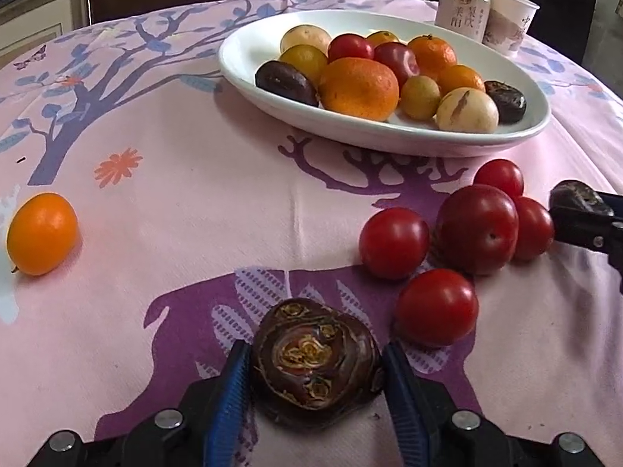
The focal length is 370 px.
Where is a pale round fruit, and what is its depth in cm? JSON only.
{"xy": [465, 108], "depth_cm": 19.0}
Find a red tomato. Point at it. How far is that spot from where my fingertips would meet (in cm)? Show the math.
Where the fingertips would meet: pixel (315, 356), depth ≈ 13.1 cm
Red tomato: pixel (438, 307), depth ≈ 12.1 cm
Forward = object depth - fingertip depth = 12.1 - 13.1 = -1.0 cm
Right of the fingertips ≈ 4.3 cm
Down from the fingertips ≈ -1.9 cm
Total distance = √(forward² + right² + down²) = √((-1.0)² + 4.3² + (-1.9)²) = 4.8 cm
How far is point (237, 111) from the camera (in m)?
0.229
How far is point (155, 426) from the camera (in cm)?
7.3
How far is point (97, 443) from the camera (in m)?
0.071
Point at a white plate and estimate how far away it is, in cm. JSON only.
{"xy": [250, 47], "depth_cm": 26.2}
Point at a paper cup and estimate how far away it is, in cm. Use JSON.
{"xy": [511, 12], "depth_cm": 32.6}
